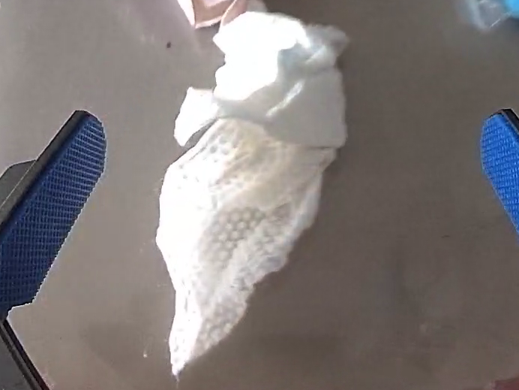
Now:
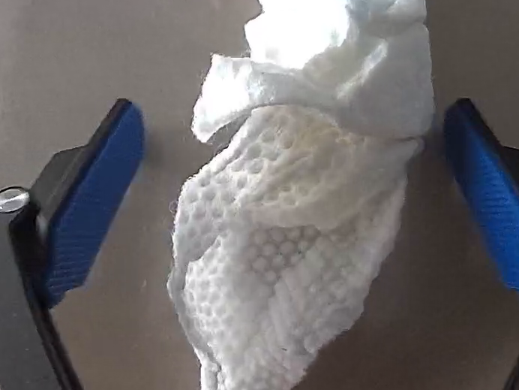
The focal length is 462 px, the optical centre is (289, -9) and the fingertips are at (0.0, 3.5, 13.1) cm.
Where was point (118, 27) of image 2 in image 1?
[124, 72]
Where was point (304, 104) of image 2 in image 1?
[243, 118]
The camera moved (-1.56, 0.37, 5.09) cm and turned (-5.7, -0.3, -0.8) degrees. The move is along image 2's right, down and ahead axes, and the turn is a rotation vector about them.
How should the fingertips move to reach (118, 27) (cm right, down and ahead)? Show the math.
In image 1: (124, 72)
Lens distortion: too large to triangulate
Estimated depth: about 13.7 cm
Right of the camera: about -5.3 cm
Down from the camera: about 1.1 cm
Offset = (right, down, depth) - fingertips = (-5.3, 1.1, 13.7) - (0.0, 3.5, 13.1) = (-5.3, -2.4, 0.6) cm
Between the fingers? no
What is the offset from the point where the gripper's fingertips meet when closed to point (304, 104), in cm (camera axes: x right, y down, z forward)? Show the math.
In image 1: (243, 118)
Lens distortion: small
Without the rotation = (243, 118) rotated by (5.7, 0.3, 0.8) degrees = (245, 69)
Disparity in x = 245 - 304 = -59 px
Pixels from centre = 245 - 289 = -44 px
Depth = (focal length * move right - pixels from centre * move ahead) / disparity = (462 * (-1.56) - (-44) * 5.09) / (-59) = (-720.72 - (-223.96)) / (-59) = -496.76 / (-59) = 8.4 cm
Right of the camera = (x - centre x) * depth / focal length = (304 - 289) * 8.4 / 462 = 0.3 cm
Down from the camera = (y - centre y) * depth / focal length = (104 - (-9)) * 8.4 / 462 = 2.1 cm
Offset = (right, down, depth) - fingertips = (0.3, 2.1, 8.4) - (0.0, 3.5, 13.1) = (0.3, -1.4, -4.7) cm
Between the fingers? no
